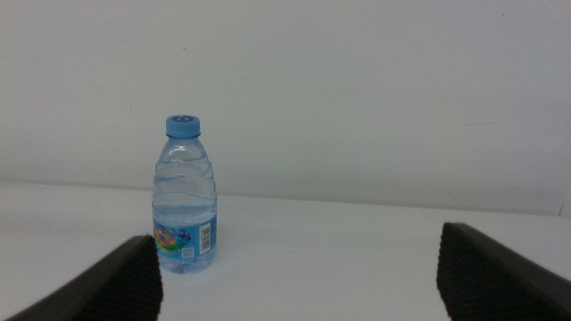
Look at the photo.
How far does the camera sit from the bottle? A rough figure will do.
about 417mm
How wide must the gripper open to fit around the bottle? A rough figure will do.
about 66mm
Guess the length of the bottle. A rough figure will do.
about 167mm
